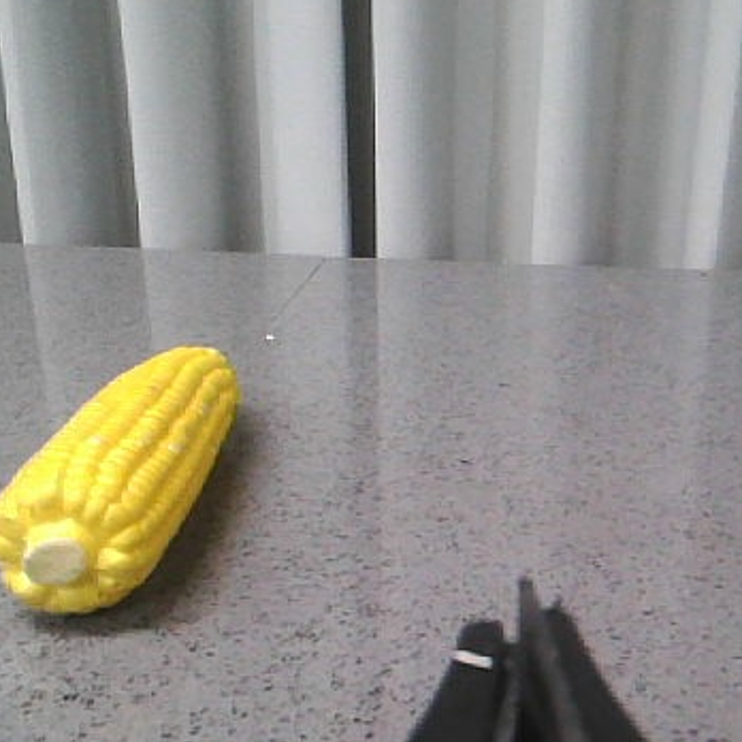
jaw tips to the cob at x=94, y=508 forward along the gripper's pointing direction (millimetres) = 166
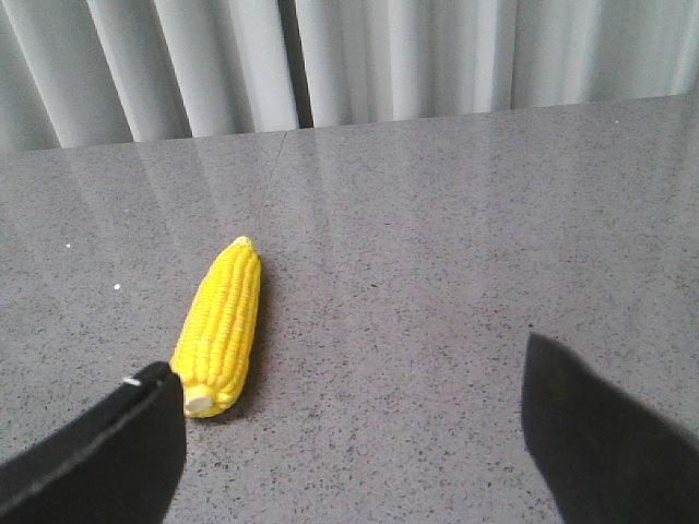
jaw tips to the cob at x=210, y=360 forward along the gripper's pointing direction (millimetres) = 190
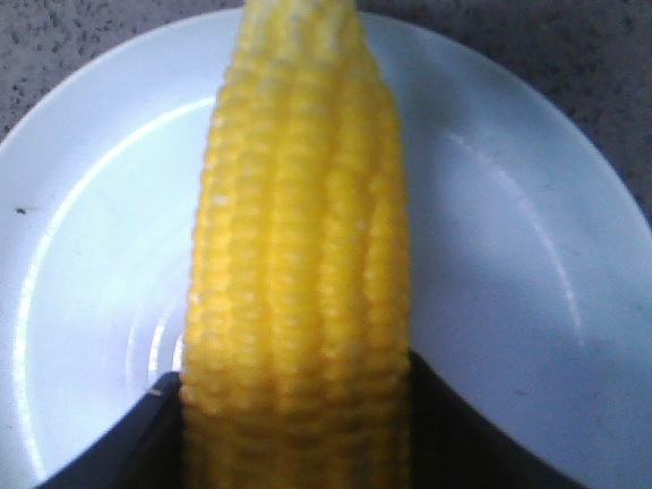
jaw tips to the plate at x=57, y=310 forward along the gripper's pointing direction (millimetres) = 47
